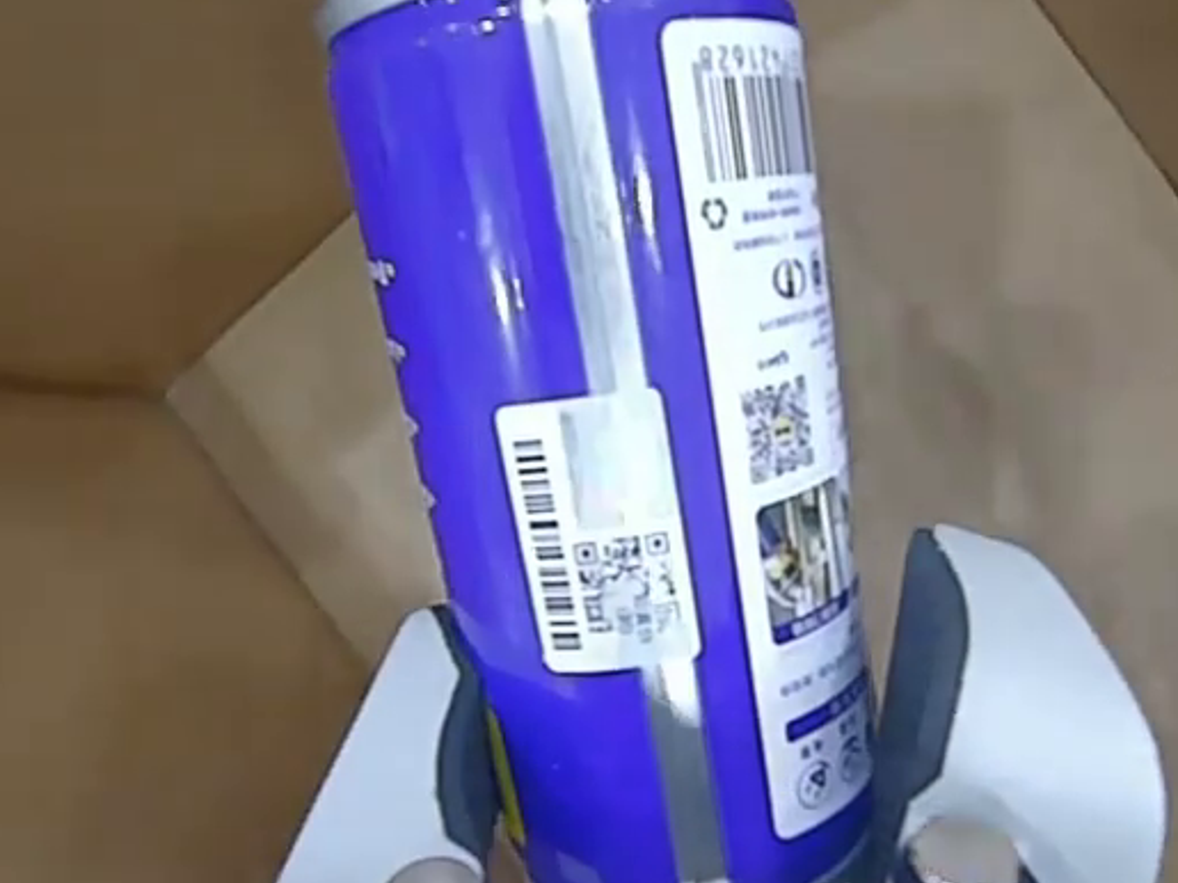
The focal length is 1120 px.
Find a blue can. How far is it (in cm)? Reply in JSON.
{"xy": [572, 122], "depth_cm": 8.9}
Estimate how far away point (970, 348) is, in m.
0.25
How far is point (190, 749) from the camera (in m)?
0.21
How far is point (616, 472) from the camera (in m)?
0.10
